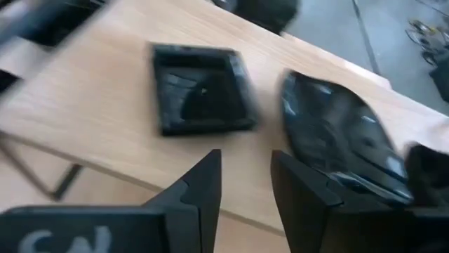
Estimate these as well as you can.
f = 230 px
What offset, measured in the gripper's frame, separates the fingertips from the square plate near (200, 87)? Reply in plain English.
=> Should be 0.026m to the left, 0.026m up and 0.055m forward.
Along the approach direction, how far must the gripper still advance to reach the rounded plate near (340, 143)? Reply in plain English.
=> Around 0.043m forward.
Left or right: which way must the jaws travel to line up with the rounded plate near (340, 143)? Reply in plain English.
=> Right.
